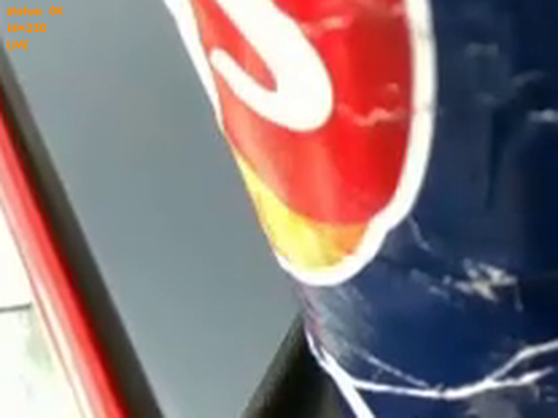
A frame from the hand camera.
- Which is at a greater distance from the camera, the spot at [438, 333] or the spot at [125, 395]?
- The spot at [125, 395]
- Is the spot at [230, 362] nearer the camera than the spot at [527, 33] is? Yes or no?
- No
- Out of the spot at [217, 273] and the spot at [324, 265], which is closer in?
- The spot at [324, 265]
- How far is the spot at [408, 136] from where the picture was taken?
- About 52 mm
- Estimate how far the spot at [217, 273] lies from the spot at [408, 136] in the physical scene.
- About 225 mm
